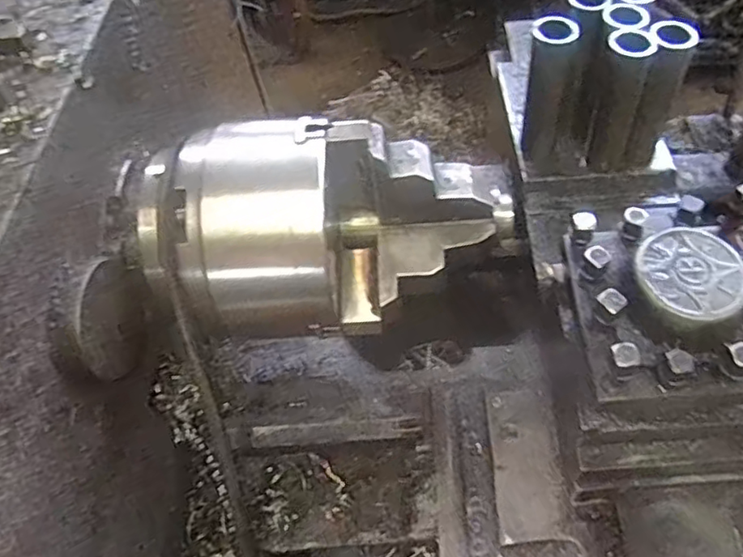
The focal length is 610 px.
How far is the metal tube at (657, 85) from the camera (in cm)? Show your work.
Endpoints: (674, 19), (643, 167)
Actual size ≈ 16.9 cm
Size in the image = √((674 - 643)² + (167 - 19)²) = 151 px
Depth = focal length · actual size / size in the image = 610 · 16.9 / 151 = 68.3 cm
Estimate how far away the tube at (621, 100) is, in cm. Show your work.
Endpoints: (636, 30), (594, 171)
Actual size ≈ 16.3 cm
Size in the image = √((636 - 594)² + (171 - 30)²) = 147 px
Depth = focal length · actual size / size in the image = 610 · 16.3 / 147 = 67.6 cm
